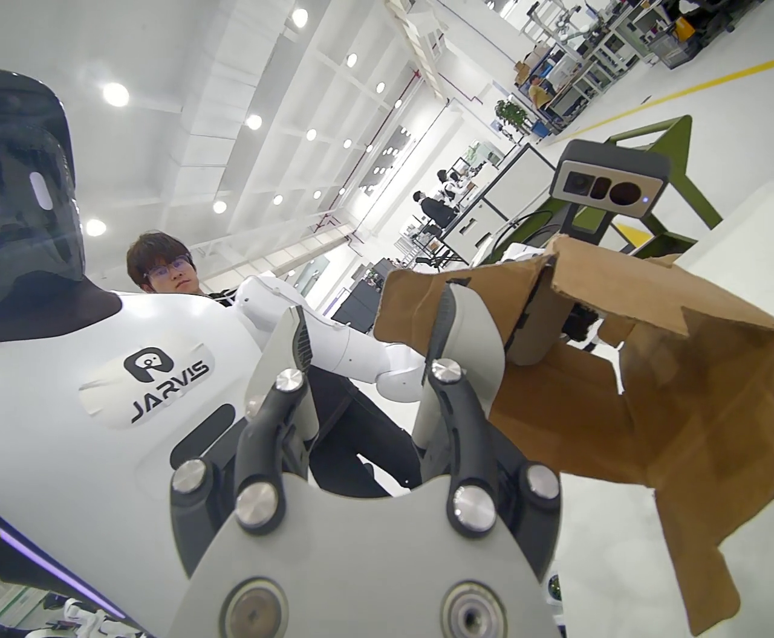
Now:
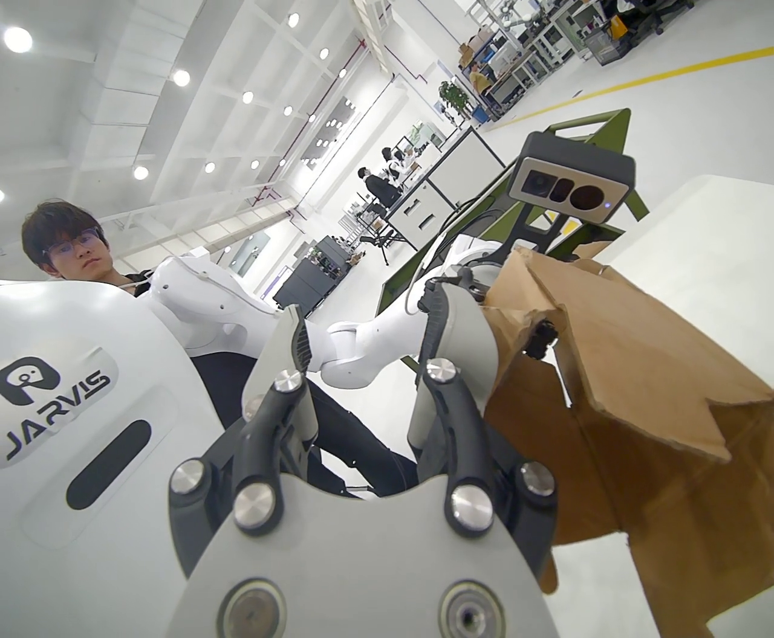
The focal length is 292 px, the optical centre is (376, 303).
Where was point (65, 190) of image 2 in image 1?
[157, 223]
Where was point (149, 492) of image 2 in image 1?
hidden
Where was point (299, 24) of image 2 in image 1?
[356, 63]
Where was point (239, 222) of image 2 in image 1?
[302, 248]
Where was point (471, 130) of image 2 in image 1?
[529, 147]
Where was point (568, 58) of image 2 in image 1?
[632, 64]
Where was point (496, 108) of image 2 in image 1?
[557, 121]
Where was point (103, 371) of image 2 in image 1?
[204, 361]
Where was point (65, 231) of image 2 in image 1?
[162, 257]
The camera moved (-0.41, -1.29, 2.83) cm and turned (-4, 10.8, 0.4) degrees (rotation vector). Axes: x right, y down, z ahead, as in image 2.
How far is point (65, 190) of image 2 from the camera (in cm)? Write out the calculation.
Same point in image 1: (157, 223)
Lens distortion: too large to triangulate
Estimated depth ~ 289.1 cm
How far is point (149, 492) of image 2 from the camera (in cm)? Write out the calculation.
Same point in image 1: hidden, so can't triangulate
Estimated depth ~ 21.0 cm
